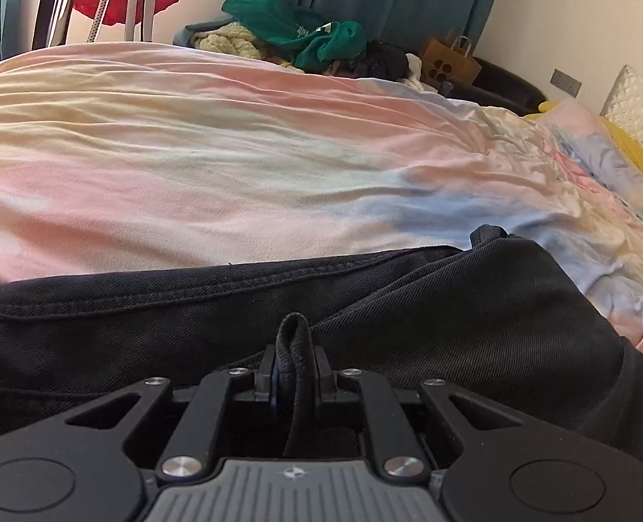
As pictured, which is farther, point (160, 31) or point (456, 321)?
point (160, 31)

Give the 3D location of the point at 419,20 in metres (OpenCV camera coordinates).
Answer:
(0.561, -1.324, 1.739)

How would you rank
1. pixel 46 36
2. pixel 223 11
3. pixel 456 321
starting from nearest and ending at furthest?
pixel 456 321 → pixel 46 36 → pixel 223 11

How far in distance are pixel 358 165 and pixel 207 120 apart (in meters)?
0.166

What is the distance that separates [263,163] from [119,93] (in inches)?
7.65

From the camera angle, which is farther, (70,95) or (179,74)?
(179,74)

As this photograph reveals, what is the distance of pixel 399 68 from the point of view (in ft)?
4.587

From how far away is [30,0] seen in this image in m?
0.979

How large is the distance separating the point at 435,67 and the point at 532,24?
69.7 centimetres

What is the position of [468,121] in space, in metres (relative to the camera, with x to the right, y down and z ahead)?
(0.288, -0.269, 0.661)

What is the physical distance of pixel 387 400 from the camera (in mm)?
88

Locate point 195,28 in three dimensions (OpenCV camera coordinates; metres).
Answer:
(-0.487, -0.939, 1.254)

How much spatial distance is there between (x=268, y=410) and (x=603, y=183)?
1.213 m

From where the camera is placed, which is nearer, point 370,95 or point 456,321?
point 456,321

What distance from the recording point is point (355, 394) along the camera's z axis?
0.327 feet

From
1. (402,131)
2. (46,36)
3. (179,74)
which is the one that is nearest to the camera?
(179,74)

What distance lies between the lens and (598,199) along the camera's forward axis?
28.01 inches

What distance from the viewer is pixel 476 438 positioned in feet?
0.219

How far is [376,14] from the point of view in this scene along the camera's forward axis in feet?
5.305

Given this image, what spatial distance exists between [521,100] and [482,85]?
0.807 ft

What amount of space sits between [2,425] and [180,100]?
0.371 m

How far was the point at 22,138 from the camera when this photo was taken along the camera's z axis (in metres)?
0.251

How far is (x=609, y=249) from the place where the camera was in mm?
474
